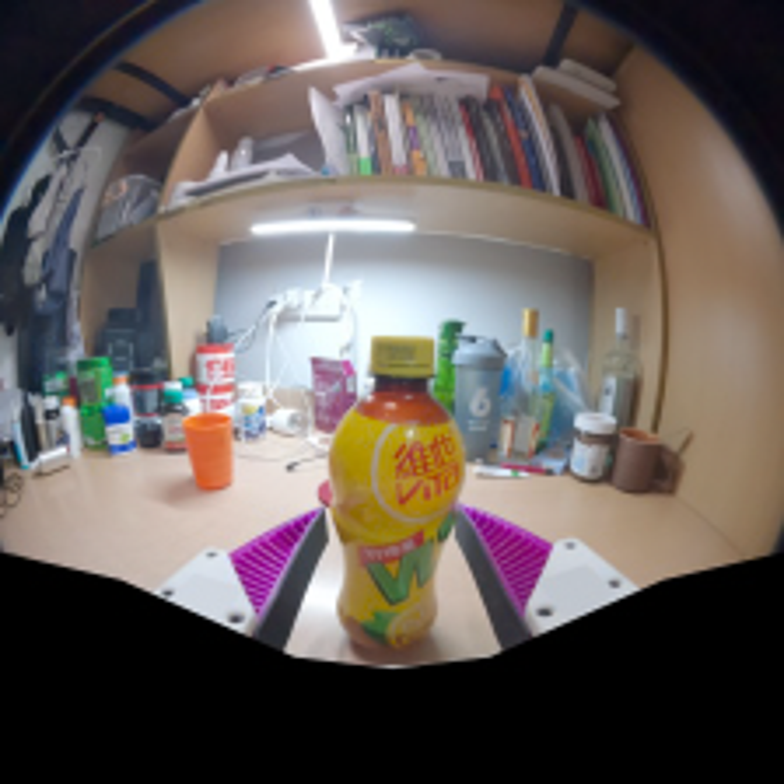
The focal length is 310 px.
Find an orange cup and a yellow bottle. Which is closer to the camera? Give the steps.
Orange cup: pixel (211, 449), depth ≈ 34.2 cm
Yellow bottle: pixel (393, 519), depth ≈ 12.1 cm
Comparison: 12.1 < 34.2
Closer to the camera: yellow bottle
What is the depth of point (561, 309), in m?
0.725
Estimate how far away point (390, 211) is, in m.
0.512
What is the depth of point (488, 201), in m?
0.422
